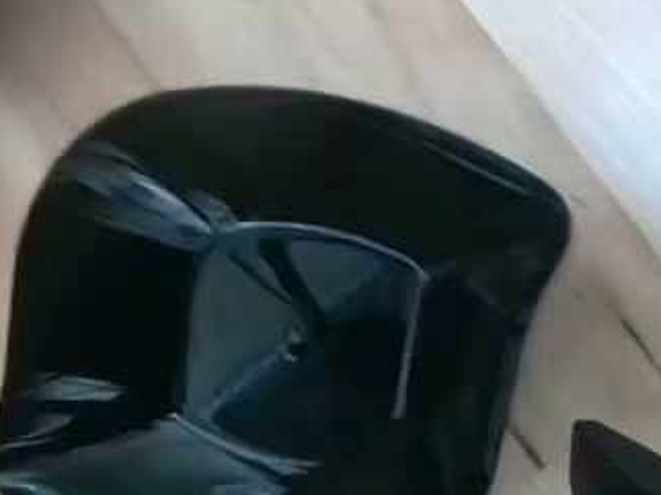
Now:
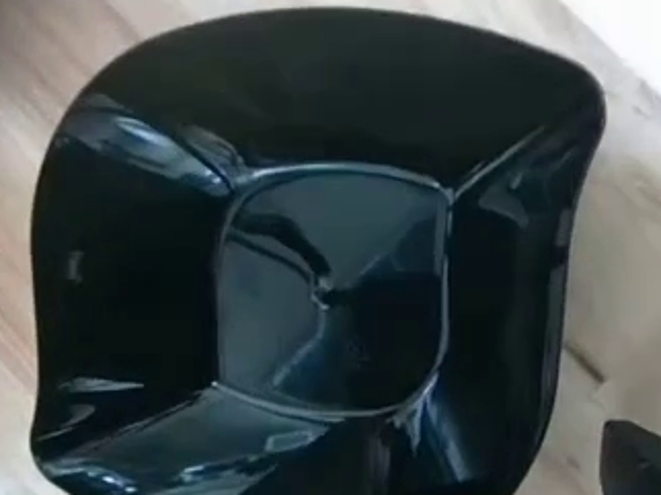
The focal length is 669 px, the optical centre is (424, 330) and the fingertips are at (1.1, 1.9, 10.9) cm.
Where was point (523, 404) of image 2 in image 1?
[466, 476]
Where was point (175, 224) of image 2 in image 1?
[157, 265]
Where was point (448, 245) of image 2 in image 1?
[414, 320]
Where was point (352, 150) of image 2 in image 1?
[336, 222]
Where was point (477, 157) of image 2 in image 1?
[451, 250]
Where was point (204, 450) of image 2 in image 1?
[154, 488]
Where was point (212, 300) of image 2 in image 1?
[184, 337]
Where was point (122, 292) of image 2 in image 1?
[95, 319]
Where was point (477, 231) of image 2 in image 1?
[442, 312]
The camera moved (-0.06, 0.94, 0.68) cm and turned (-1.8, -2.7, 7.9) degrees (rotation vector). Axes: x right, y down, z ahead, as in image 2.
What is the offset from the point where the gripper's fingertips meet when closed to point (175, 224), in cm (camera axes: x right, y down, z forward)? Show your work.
Same point in image 1: (157, 265)
Lens distortion: small
Corrected for the turn = (157, 265) rotated by (1.8, 2.7, -7.9) degrees = (184, 280)
Disparity in y = 280 − 224 = 56 px
Pixels from centre = 280 − 330 = -50 px
Depth = (focal length × move down − pixels from centre × move ahead) ÷ disparity = (669 × 0.94 − (-50) × 0.68) ÷ 56 = (628.86 − (-34)) ÷ 56 = 662.86 ÷ 56 = 11.8 cm
Right of the camera = (x − centre x) × depth ÷ focal length = (175 − 424) × 11.8 ÷ 669 = -4.4 cm
Down from the camera = (y − centre y) × depth ÷ focal length = (224 − 330) × 11.8 ÷ 669 = -1.9 cm
From the fingertips = (right, down, depth) − fingertips = (-4.4, -1.9, 11.8) − (1.1, 1.9, 10.9) = (-5.5, -3.8, 0.9) cm
Would the fingertips close on that exact spot? no
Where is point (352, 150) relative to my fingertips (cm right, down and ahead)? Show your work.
Same point in image 1: (336, 222)
Lens distortion: small
Corrected for the turn = (336, 222) rotated by (1.8, 2.7, -7.9) degrees = (352, 212)
Disparity in y = 212 − 150 = 62 px
Pixels from centre = 212 − 330 = -118 px
Depth = (focal length × move down − pixels from centre × move ahead) ÷ disparity = (669 × 0.94 − (-118) × 0.68) ÷ 62 = (628.86 − (-80.24)) ÷ 62 = 709.1 ÷ 62 = 11.4 cm
Right of the camera = (x − centre x) × depth ÷ focal length = (352 − 424) × 11.4 ÷ 669 = -1.2 cm
Down from the camera = (y − centre y) × depth ÷ focal length = (150 − 330) × 11.4 ÷ 669 = -3.1 cm
From the fingertips = (right, down, depth) − fingertips = (-1.2, -3.1, 11.4) − (1.1, 1.9, 10.9) = (-2.3, -5.0, 0.5) cm
Would the fingertips close on that exact spot? no
